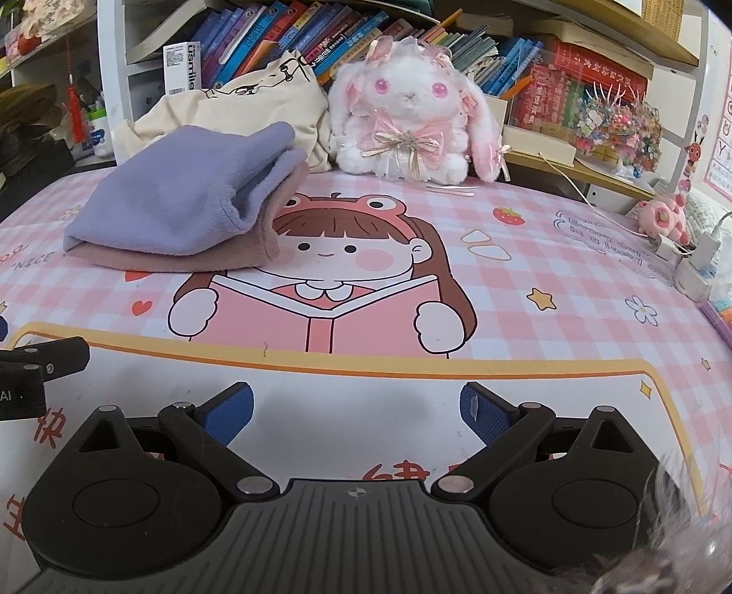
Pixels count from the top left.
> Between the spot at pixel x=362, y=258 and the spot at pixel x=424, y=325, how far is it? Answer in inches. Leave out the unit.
3.1
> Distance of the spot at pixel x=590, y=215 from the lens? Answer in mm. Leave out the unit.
380
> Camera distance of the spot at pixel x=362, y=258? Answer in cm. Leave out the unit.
26.0
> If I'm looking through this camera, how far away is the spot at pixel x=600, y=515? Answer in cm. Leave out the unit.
3.9
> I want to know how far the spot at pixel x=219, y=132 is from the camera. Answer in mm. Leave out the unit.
379
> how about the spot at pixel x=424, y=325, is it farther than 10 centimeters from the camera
Yes.
